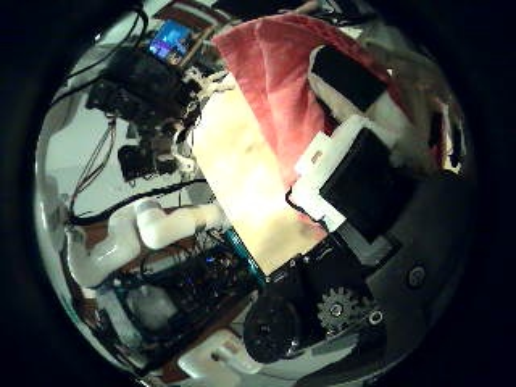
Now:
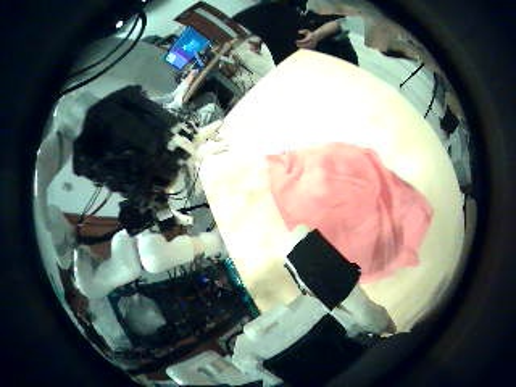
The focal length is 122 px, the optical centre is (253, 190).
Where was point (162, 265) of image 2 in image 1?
[162, 238]
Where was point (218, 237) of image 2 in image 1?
[218, 209]
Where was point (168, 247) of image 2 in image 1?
[168, 220]
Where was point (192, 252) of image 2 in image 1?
[193, 224]
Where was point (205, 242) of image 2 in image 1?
[206, 214]
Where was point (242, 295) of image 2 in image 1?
[248, 267]
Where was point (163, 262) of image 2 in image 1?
[164, 235]
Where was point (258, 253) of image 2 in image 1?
[258, 212]
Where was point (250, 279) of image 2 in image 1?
[253, 242]
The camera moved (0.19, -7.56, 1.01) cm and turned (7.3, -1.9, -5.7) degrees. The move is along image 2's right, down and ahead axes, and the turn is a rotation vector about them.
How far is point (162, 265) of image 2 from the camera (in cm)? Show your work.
In image 1: (162, 238)
Lens distortion: too large to triangulate
Depth by eye ≈ 24.8 cm
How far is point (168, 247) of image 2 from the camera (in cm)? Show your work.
In image 1: (168, 220)
Lens distortion: too large to triangulate
Depth by eye ≈ 28.6 cm
